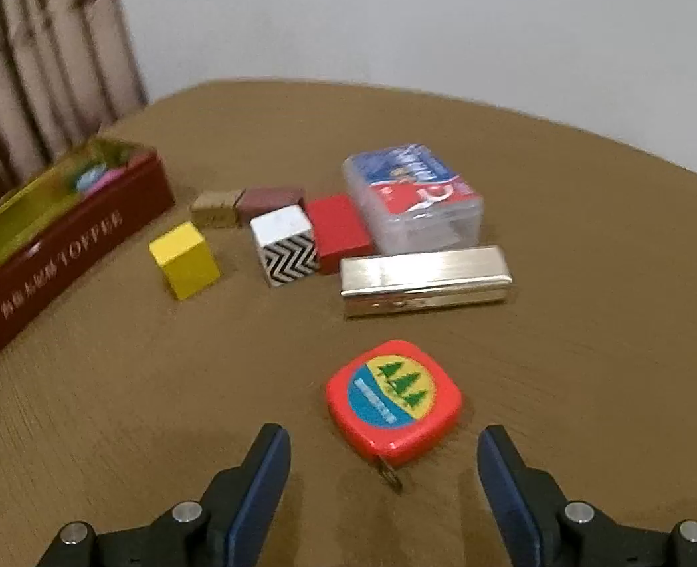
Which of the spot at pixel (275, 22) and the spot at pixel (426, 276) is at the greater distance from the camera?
the spot at pixel (275, 22)
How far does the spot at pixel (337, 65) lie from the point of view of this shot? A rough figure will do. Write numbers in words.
fifty-five centimetres
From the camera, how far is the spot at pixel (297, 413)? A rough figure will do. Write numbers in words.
nineteen centimetres
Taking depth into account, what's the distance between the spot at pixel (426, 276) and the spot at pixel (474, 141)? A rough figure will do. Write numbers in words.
twenty centimetres
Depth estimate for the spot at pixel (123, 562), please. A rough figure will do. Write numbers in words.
six centimetres
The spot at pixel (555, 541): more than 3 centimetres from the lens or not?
yes
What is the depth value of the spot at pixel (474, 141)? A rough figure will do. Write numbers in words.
thirty-four centimetres
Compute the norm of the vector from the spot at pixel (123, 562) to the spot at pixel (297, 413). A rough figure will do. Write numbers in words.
fourteen centimetres
